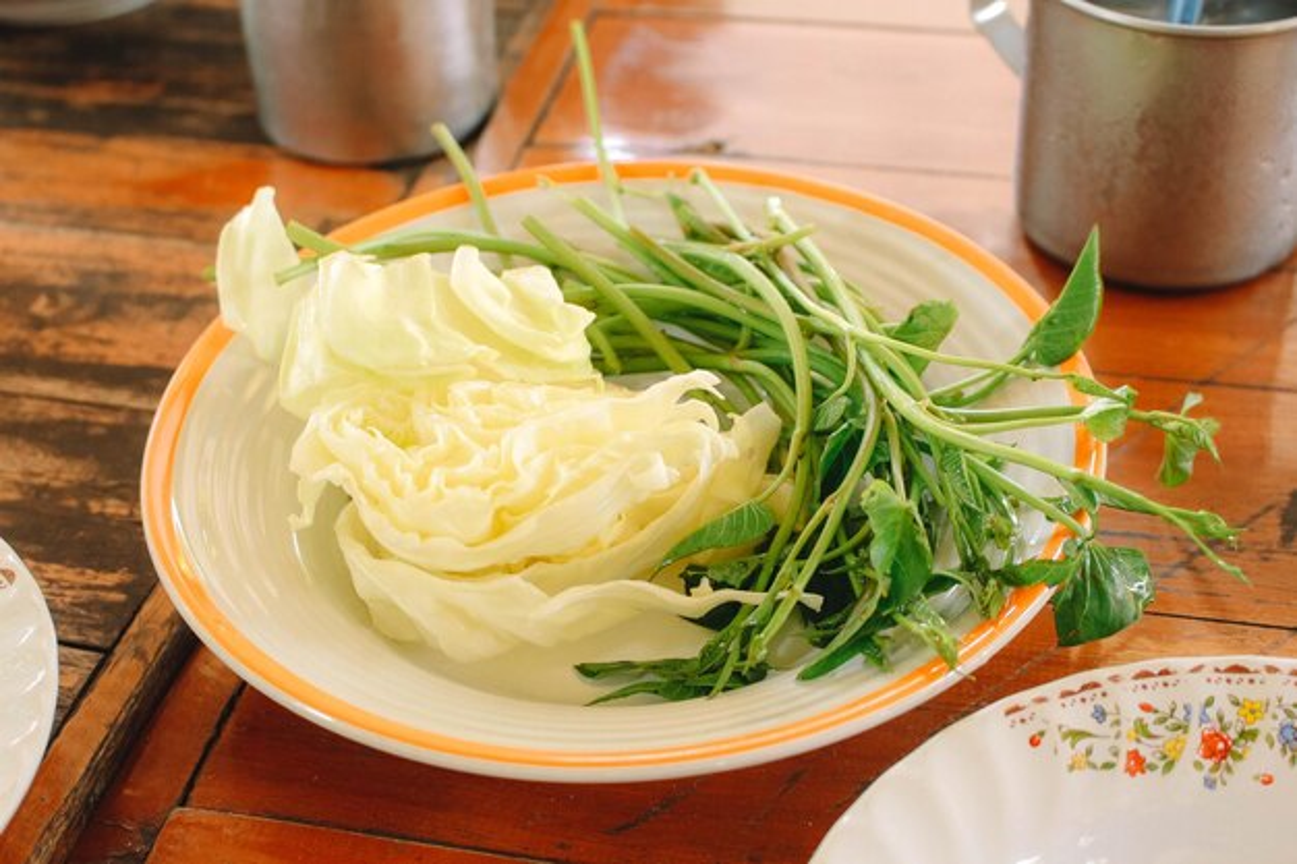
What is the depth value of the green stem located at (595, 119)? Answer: Depth: 69.2 cm.
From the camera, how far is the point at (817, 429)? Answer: That's 60.1 cm.
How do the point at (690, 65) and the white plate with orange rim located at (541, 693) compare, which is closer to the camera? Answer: That's the white plate with orange rim located at (541, 693).
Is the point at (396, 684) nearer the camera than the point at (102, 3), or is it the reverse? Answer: The point at (396, 684) is closer.
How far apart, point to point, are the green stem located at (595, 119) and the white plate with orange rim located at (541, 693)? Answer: Estimated: 19.4 cm.
